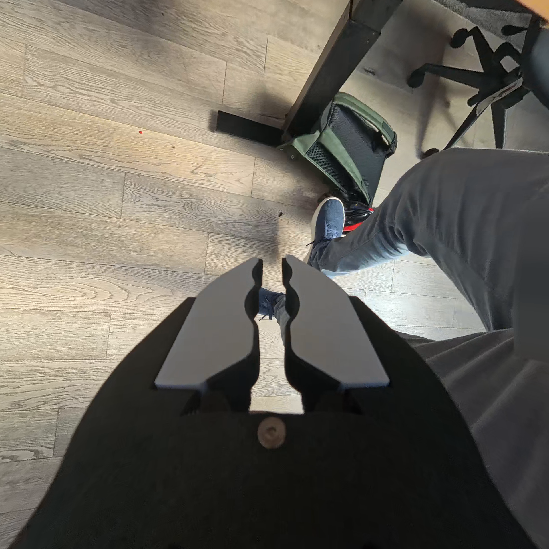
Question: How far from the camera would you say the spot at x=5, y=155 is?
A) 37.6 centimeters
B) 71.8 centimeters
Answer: B

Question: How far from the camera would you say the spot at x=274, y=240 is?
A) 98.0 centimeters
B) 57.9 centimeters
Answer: A

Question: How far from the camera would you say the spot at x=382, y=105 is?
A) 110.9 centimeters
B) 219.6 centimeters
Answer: A

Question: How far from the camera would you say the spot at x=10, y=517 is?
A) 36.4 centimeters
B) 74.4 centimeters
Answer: B

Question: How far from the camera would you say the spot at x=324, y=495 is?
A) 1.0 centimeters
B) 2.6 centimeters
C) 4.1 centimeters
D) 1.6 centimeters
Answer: C

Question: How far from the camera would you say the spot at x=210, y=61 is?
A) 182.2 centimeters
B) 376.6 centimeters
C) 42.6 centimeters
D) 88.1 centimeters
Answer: D

